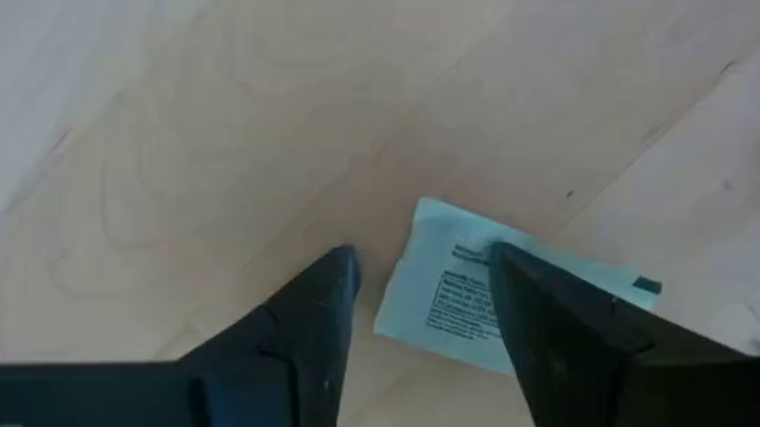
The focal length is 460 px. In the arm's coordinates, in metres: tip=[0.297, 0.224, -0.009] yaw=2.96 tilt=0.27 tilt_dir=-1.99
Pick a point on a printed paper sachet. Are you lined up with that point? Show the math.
Printed paper sachet: at (484, 289)
Where the gripper would land: (416, 257)
Error right in the picture ≈ 0.014 m
Error up in the picture ≈ -0.007 m
Picture right, in the arm's axes = (cos(yaw), sin(yaw)) = (cos(2.96), sin(2.96)) = (-0.984, 0.181)
Picture up, in the arm's axes = (-sin(yaw), cos(yaw)) = (-0.181, -0.984)
Move = error right · picture right + error up · picture up = 0.014 · (-0.984, 0.181) + (-0.007) · (-0.181, -0.984) = (-0.013, 0.009) m
New position = tip + move = (0.297, 0.224) + (-0.013, 0.009) = (0.284, 0.233) m
Length of the move = √((-0.013)² + 0.009²) = 0.016 m
Lined up (within 0.02 m)? 0.016 < 0.02, so yes
